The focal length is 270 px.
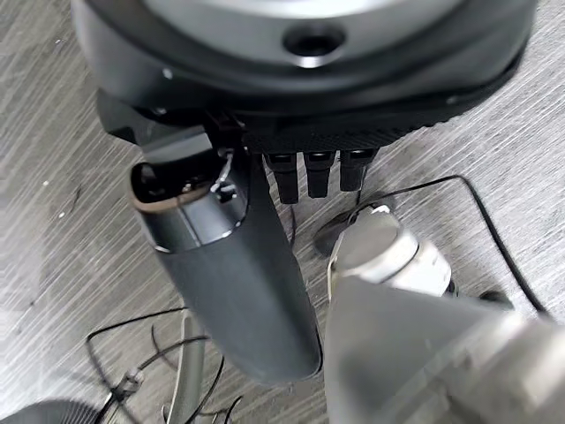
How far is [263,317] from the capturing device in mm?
86

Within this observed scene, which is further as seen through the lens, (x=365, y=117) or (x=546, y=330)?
(x=546, y=330)

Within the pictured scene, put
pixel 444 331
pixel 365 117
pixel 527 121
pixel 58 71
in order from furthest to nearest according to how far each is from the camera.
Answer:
pixel 58 71, pixel 527 121, pixel 444 331, pixel 365 117

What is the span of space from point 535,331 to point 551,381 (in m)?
0.022

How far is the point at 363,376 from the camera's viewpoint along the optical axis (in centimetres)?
13.5

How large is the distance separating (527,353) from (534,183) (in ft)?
1.940

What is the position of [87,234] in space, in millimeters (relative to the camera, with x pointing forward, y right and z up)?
(786, -574, -41)

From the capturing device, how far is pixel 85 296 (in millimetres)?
818

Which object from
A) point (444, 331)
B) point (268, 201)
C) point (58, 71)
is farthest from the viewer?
point (58, 71)

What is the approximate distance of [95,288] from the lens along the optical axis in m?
0.803

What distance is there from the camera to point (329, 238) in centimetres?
59.6

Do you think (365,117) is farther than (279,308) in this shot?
No

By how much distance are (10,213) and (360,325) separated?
116.1 cm

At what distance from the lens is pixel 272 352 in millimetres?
91

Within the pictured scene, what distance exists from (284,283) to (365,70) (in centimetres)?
6.6

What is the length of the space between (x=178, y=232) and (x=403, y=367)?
0.403ft

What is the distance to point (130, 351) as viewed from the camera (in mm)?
799

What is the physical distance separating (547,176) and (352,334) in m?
0.604

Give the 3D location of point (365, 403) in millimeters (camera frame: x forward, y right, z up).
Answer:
(124, 39, -85)

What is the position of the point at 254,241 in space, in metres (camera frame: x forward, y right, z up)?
(0.079, -0.008, -0.006)

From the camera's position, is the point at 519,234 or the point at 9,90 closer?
the point at 519,234

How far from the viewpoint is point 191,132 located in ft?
0.211

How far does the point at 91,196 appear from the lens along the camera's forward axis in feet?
2.511
